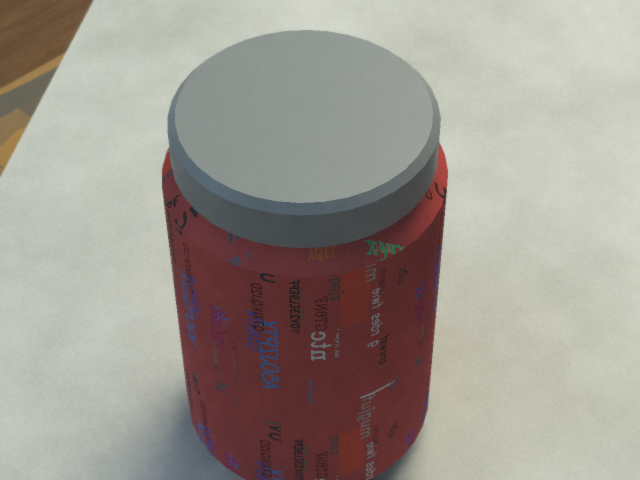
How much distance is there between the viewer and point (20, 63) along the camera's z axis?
86.61 inches

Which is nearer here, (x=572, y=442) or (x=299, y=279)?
(x=299, y=279)

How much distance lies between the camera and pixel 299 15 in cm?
55.8

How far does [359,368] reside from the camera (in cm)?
36.2

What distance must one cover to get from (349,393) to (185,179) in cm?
7.6

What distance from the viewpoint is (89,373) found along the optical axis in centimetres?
43.6

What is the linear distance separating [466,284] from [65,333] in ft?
0.429

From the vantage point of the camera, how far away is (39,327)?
1.473 ft

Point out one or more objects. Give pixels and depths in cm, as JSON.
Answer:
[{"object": "jar", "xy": [306, 252], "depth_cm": 33.1}]

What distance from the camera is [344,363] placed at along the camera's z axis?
1.174 feet

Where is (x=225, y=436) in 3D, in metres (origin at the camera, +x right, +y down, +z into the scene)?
(-0.026, 0.055, 0.393)

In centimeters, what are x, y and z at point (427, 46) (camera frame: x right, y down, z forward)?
(4.2, -7.5, 54.4)

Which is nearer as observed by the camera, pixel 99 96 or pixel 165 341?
pixel 165 341

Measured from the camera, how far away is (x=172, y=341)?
1.459 feet

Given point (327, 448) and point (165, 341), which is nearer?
point (327, 448)

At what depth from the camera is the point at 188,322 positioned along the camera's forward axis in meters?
0.371

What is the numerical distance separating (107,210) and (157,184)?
0.021 m
